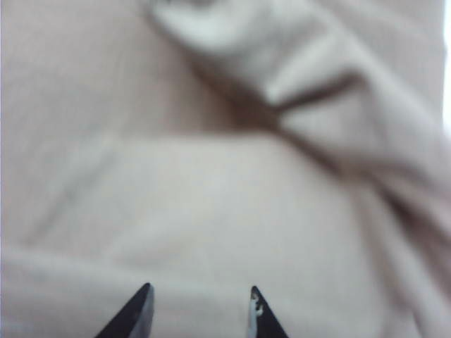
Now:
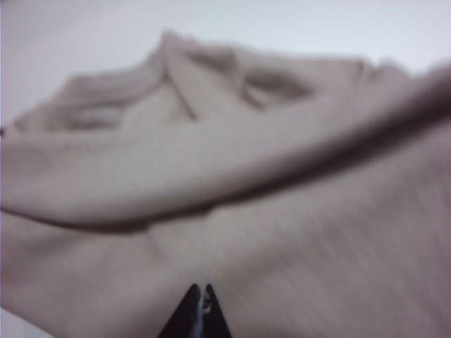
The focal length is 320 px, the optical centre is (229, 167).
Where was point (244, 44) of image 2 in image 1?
out of view
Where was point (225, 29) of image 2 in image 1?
out of view
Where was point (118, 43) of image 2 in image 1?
out of view
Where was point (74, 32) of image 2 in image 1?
out of view
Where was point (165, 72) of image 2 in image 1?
out of view
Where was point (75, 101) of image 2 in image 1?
out of view
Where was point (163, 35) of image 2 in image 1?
out of view
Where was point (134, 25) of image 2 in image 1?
out of view
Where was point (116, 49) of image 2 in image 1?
out of view
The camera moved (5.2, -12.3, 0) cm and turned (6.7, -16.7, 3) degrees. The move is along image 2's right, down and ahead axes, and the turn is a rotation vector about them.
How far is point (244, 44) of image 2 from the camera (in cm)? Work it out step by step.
Same point in image 1: out of view, so can't triangulate
Depth ≈ 21.0 cm
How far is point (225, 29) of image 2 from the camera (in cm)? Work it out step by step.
Same point in image 1: out of view, so can't triangulate
Depth ≈ 22.1 cm
